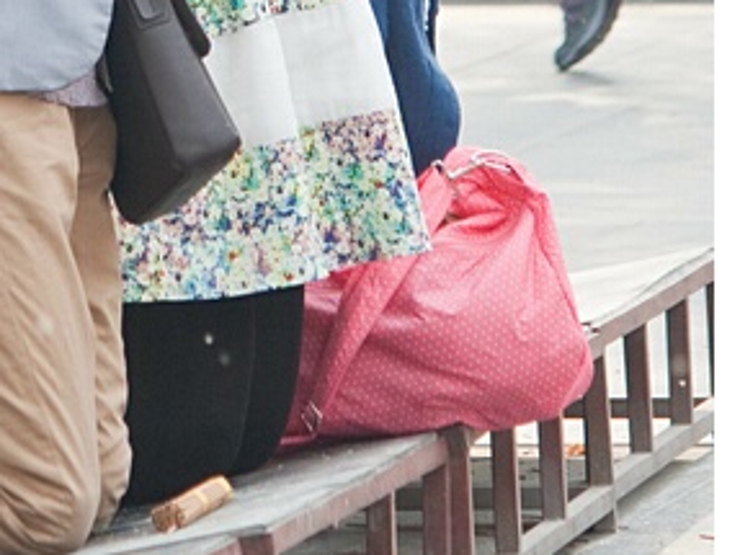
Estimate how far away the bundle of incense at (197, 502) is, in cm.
651.8
